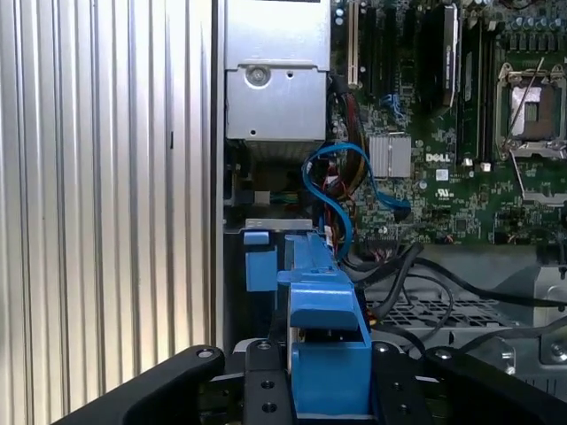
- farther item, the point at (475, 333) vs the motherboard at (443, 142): motherboard at (443, 142)
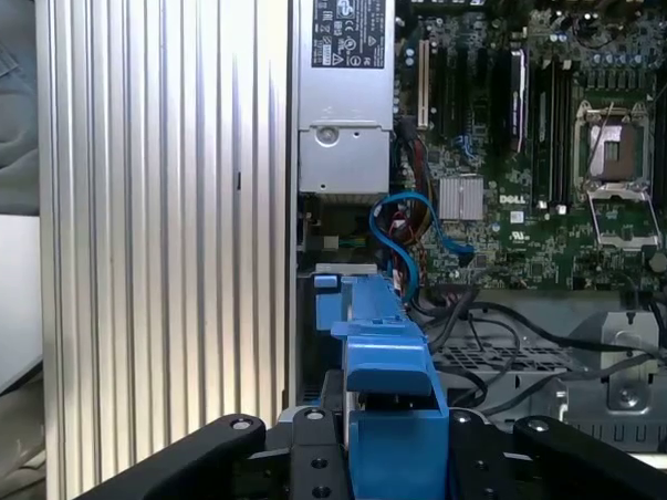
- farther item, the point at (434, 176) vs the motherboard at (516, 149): point at (434, 176)
